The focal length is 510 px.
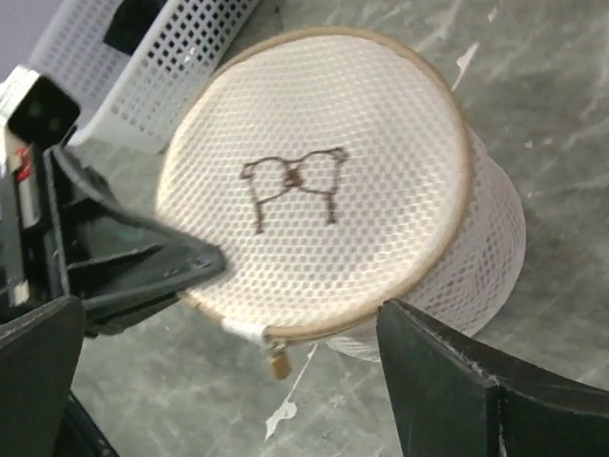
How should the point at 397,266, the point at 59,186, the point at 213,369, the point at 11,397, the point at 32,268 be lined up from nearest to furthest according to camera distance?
the point at 11,397 < the point at 397,266 < the point at 32,268 < the point at 59,186 < the point at 213,369

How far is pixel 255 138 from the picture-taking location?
26.1cm

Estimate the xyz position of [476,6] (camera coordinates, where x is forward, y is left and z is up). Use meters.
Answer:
(0.407, -0.129, 0.169)

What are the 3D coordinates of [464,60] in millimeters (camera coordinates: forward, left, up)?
(395, -117, 124)

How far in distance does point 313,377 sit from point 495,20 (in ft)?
0.958

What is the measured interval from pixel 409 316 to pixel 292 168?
13.8cm

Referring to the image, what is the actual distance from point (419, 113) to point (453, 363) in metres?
0.159

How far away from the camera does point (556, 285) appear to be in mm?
302

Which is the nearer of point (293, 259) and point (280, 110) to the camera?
point (293, 259)

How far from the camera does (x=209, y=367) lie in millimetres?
414

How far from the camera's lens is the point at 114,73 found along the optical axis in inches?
26.07

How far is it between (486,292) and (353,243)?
0.372 ft

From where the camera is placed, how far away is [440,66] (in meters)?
0.404

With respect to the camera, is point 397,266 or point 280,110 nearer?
point 397,266

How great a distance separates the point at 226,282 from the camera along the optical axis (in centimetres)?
24.6

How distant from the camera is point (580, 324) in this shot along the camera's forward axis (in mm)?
288

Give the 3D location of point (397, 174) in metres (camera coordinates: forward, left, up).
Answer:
(0.230, -0.040, 0.024)

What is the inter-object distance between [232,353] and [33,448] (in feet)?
0.997

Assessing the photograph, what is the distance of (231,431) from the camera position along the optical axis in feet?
1.239

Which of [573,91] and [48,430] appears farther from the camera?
[573,91]

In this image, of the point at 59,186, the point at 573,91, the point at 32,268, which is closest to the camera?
the point at 32,268

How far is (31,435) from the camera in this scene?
0.348ft

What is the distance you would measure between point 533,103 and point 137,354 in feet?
1.263
